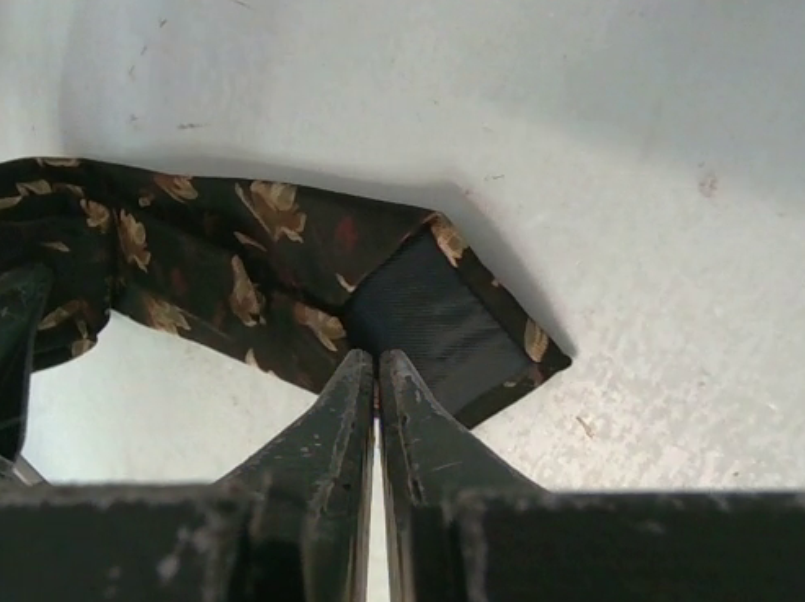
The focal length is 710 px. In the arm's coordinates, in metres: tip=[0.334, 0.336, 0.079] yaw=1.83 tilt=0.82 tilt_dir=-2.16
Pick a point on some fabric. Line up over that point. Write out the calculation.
Fabric: at (234, 261)
Where the gripper would land: (501, 290)
Gap right in the picture: about -0.095 m
Gap up in the picture: about -0.005 m, after correcting for the viewing angle (in raw pixels, the point is above the landing spot)
Picture right, in the arm's axes = (cos(yaw), sin(yaw)) = (cos(1.83), sin(1.83)) = (-0.256, 0.967)
Picture up, in the arm's axes = (-sin(yaw), cos(yaw)) = (-0.967, -0.256)
Move = gap right * picture right + gap up * picture up = -0.095 * (-0.256, 0.967) + (-0.005) * (-0.967, -0.256) = (0.029, -0.091) m
Goal = tip + move = (0.334, 0.336) + (0.029, -0.091) = (0.363, 0.245) m
Distance to move = sqrt(0.029^2 + (-0.091)^2) = 0.096 m
Lined up before the move (within 0.02 m)? 0.096 >= 0.02, so no
